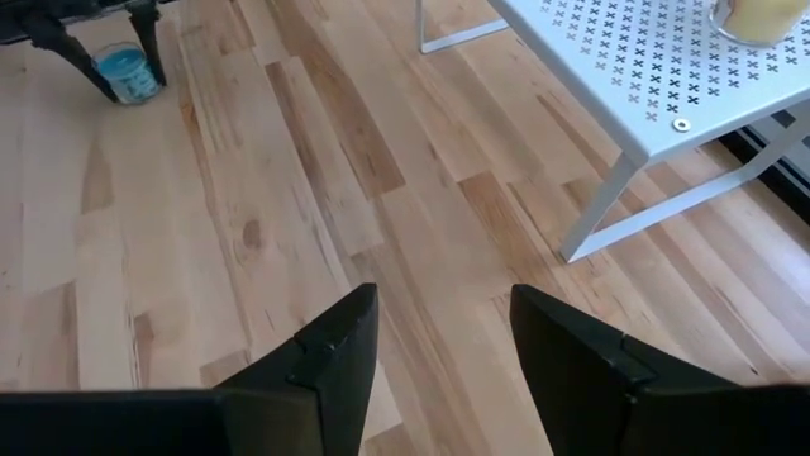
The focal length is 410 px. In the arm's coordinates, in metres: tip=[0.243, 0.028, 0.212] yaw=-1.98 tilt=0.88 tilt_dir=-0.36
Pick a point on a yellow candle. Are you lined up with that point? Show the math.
Yellow candle: at (757, 20)
Where the gripper would land, going straight down: (444, 406)
Error right in the image ≈ 0.204 m
Error up in the image ≈ 0.202 m
Image right, in the arm's axes = (cos(yaw), sin(yaw)) = (cos(-1.98), sin(-1.98)) = (-0.398, -0.917)
Image up, in the arm's axes = (-sin(yaw), cos(yaw)) = (0.917, -0.398)
Move = error right × image right + error up × image up = 0.204 × (-0.398, -0.917) + 0.202 × (0.917, -0.398) = (0.104, -0.267) m
New position = tip + move = (0.243, 0.028) + (0.104, -0.267) = (0.347, -0.239) m
Distance to move = √(0.104² + (-0.267)²) = 0.287 m
Lined up (within 0.02 m)? 0.287 ≥ 0.02, so no
